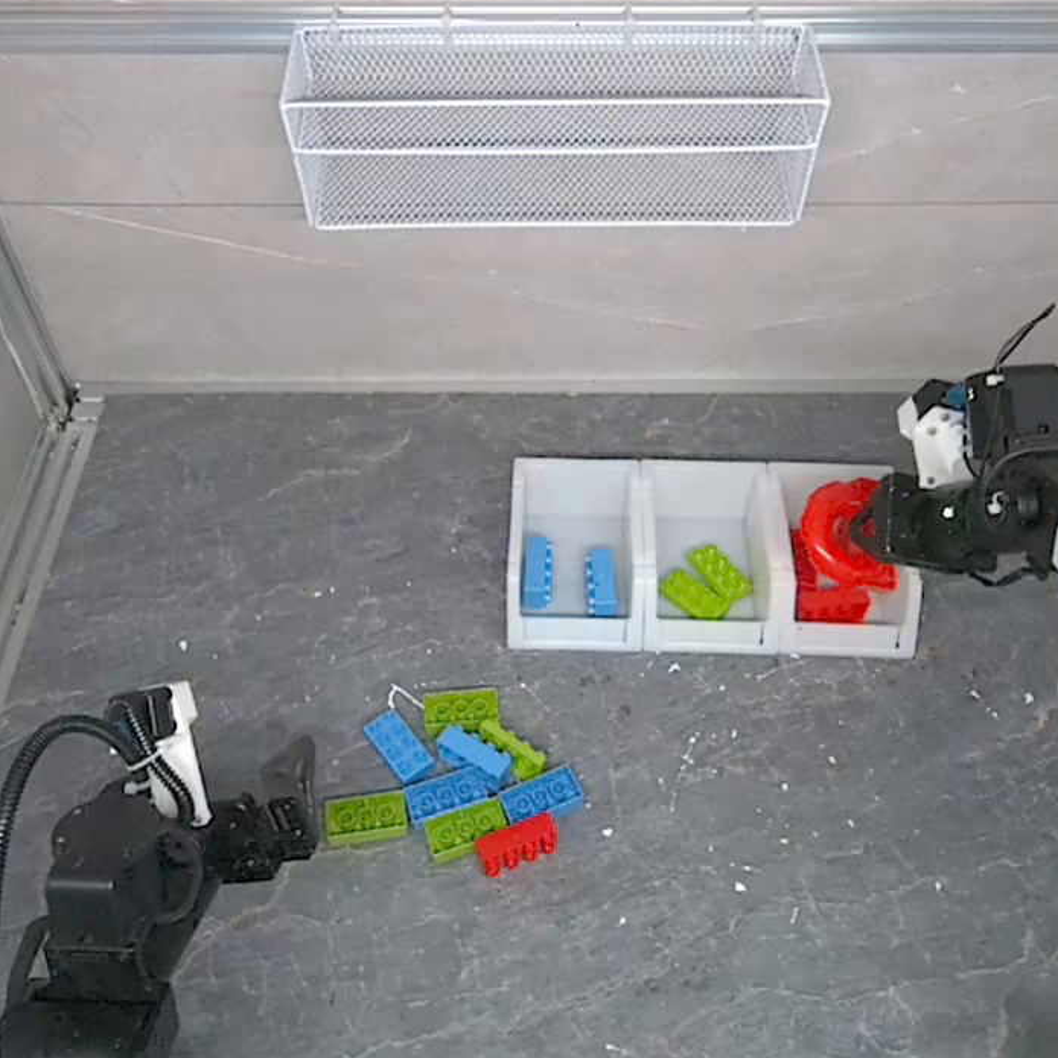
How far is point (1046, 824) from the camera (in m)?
0.920
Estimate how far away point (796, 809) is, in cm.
92.6
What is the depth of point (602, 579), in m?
1.032
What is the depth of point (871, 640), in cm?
98.9
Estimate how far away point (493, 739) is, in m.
0.935
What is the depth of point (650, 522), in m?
1.020
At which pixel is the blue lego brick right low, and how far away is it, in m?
(603, 583), 1.031 m
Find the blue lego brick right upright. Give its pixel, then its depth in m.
(539, 553), 1.051 m
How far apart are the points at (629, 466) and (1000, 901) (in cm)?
48.1
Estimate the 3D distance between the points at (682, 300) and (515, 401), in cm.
21.2
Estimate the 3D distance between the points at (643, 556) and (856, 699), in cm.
23.0
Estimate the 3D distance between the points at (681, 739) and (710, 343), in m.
0.461
